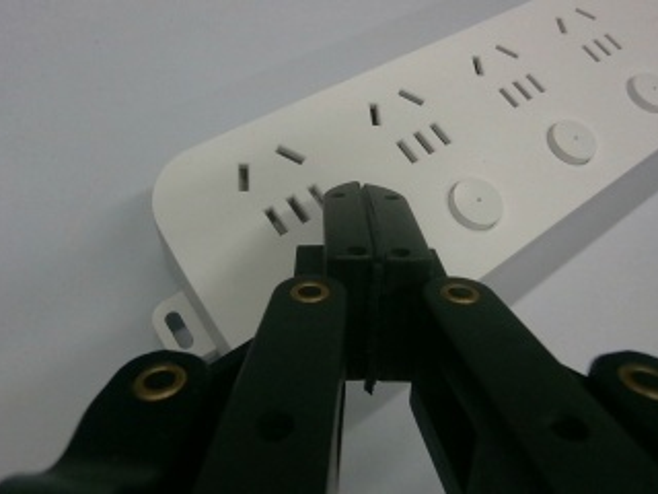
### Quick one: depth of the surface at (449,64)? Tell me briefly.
About 140 mm.

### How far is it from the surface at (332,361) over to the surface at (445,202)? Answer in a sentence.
I get 71 mm.

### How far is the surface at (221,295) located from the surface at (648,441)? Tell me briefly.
Looks like 79 mm.

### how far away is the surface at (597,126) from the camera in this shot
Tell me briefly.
About 140 mm.

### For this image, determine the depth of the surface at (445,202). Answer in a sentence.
The depth is 120 mm.

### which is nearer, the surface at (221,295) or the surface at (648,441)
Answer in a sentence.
The surface at (648,441) is closest.

